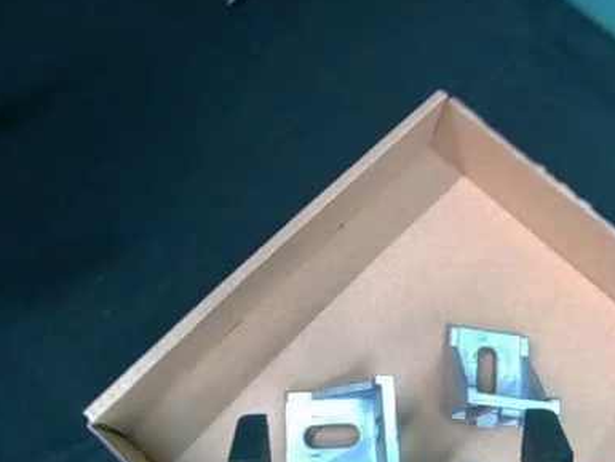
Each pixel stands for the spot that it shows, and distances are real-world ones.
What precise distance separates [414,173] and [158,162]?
124 mm

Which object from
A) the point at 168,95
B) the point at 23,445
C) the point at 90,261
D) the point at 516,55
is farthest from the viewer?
the point at 516,55

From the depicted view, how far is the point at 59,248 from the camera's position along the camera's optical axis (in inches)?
11.28

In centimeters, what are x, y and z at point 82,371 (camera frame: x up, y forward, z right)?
(-5.8, 26.6, -9.2)

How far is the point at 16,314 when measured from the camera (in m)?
0.274

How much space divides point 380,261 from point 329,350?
0.048 m

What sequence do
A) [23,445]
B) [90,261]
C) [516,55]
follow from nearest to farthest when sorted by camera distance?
[23,445] < [90,261] < [516,55]

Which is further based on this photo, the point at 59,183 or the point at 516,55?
the point at 516,55

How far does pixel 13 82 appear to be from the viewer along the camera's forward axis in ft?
1.045

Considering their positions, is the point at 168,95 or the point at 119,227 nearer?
the point at 119,227

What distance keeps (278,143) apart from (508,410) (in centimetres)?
16.6

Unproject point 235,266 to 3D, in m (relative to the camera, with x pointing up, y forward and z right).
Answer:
(-0.016, 0.288, -0.032)

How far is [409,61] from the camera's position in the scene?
13.36 inches

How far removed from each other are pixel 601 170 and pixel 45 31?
29.8 cm

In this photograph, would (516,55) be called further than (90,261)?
Yes

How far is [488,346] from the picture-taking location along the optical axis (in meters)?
0.273

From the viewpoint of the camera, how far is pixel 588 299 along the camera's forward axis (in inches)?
11.38

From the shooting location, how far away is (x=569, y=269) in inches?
11.61

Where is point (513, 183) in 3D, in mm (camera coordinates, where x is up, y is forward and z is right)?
(22, 287, 96)

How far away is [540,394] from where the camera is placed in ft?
0.803

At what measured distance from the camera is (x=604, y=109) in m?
0.333

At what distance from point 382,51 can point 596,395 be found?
0.204 meters

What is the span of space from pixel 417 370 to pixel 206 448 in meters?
0.093
